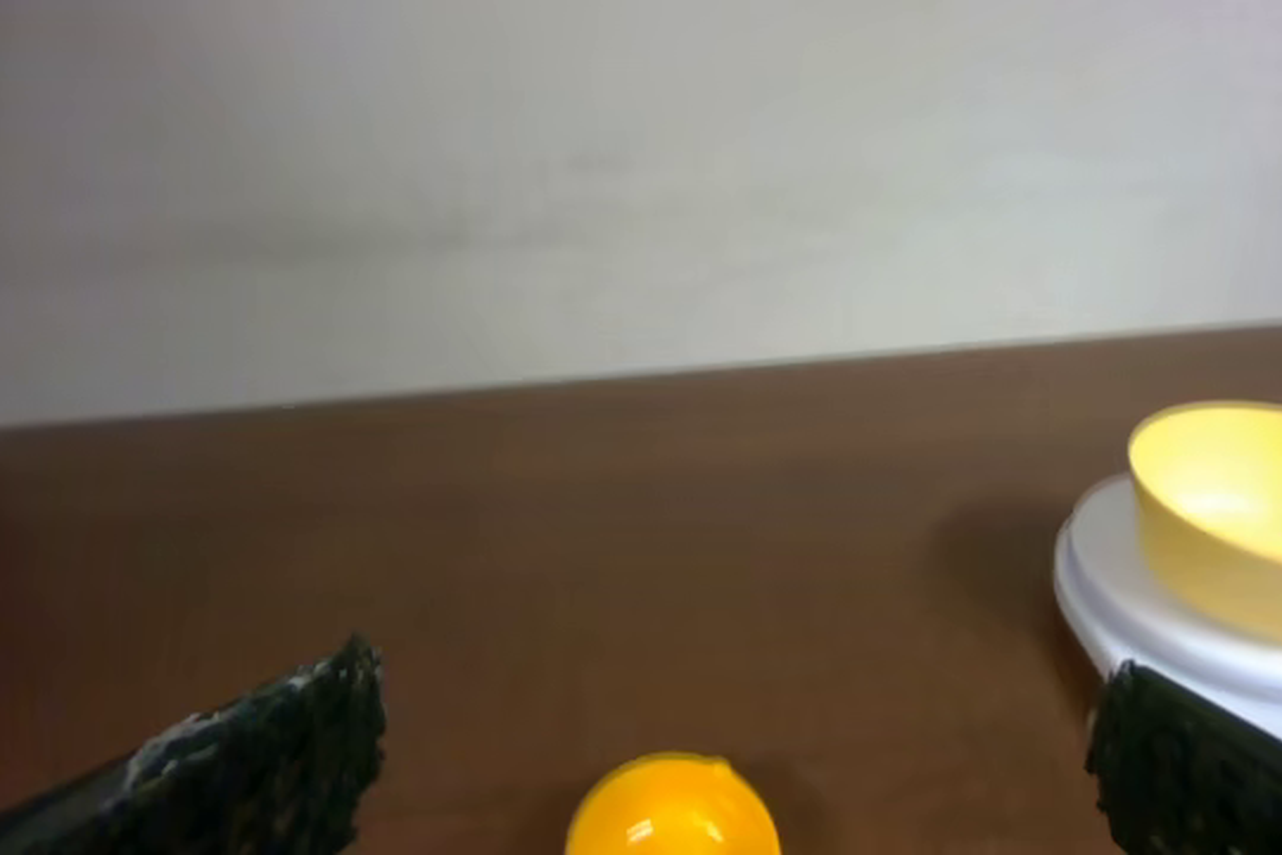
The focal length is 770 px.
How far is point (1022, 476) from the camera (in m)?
0.47
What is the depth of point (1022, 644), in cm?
34.4
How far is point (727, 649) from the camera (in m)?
0.35
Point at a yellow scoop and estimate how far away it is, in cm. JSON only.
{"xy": [673, 806], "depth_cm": 25.1}
